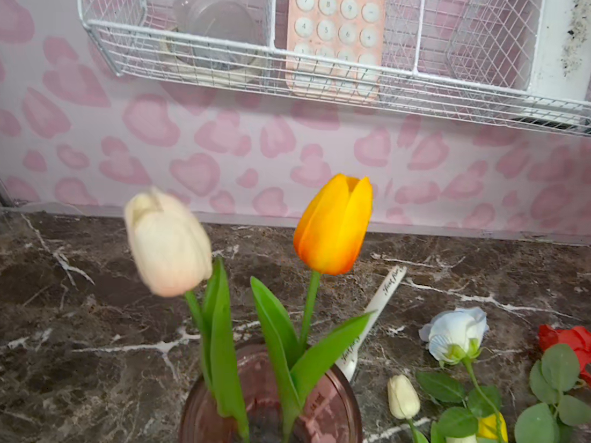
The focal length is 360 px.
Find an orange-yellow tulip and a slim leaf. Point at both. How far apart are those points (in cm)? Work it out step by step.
Orange-yellow tulip: at (336, 217), depth ≈ 15.9 cm
Slim leaf: at (318, 357), depth ≈ 19.8 cm
Gap in the image plane ≈ 6.8 cm
Depth gap = 19.8 - 15.9 = 3.9 cm
Total distance = sqrt(gap in the image plane^2 + depth gap^2) = sqrt(6.8^2 + 3.9^2) = 7.8 cm
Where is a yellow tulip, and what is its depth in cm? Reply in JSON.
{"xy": [486, 425], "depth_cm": 41.2}
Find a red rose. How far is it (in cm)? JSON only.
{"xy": [583, 342], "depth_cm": 46.5}
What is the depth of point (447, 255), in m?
0.603
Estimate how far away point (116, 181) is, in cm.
52.2
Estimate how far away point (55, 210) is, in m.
0.529
